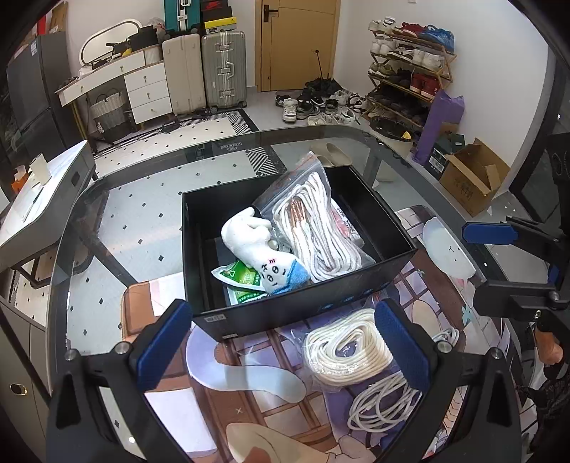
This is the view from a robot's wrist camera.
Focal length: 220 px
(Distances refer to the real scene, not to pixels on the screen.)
distance from the point at (118,181) to the point at (313,204) is roughly 408 millimeters
Measured from the camera, the point at (457,164) sits behind the point at (118,181) by 544 millimeters.
Measured from the camera, the point at (313,204) is 175 millimeters away.
